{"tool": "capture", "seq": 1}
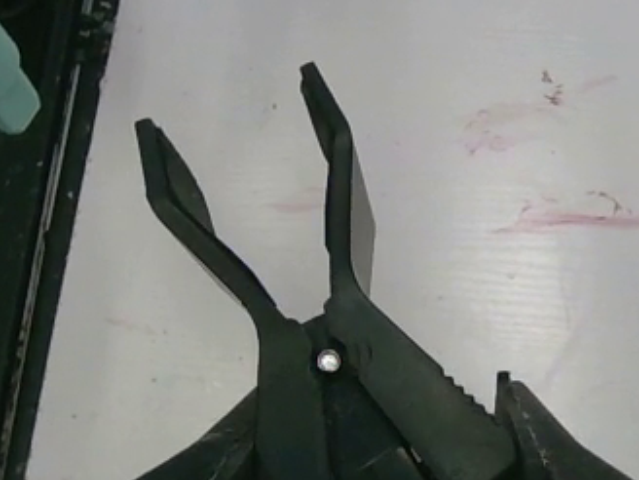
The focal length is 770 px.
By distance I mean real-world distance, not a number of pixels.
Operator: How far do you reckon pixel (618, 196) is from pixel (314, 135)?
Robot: 0.184 m
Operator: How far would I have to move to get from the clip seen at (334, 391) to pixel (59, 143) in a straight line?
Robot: 0.424 m
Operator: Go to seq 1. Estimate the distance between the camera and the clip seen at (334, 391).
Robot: 0.126 m
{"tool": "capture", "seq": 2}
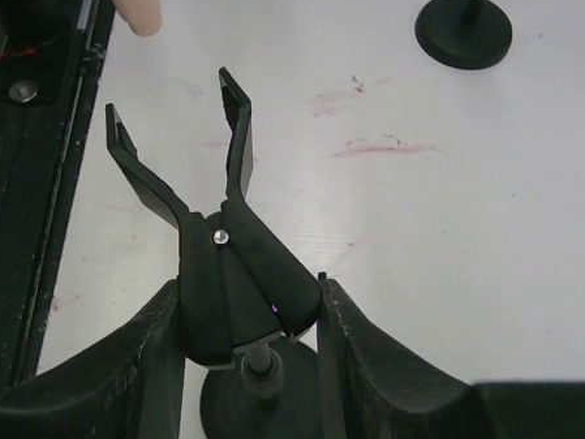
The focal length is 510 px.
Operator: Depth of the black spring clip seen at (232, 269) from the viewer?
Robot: 0.136 m
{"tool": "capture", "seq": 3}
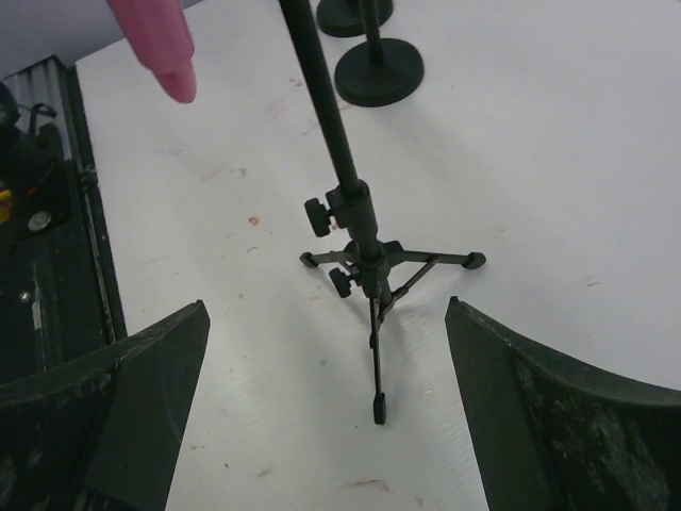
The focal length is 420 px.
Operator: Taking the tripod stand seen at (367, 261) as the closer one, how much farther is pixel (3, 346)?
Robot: 0.151 m
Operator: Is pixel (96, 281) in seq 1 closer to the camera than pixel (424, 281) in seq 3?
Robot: no
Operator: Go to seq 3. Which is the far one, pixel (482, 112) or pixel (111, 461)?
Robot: pixel (482, 112)
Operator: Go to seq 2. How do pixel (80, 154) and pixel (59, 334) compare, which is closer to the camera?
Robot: pixel (59, 334)
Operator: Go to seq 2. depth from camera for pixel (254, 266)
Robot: 0.133 m
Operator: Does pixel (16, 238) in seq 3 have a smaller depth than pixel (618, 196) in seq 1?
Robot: no
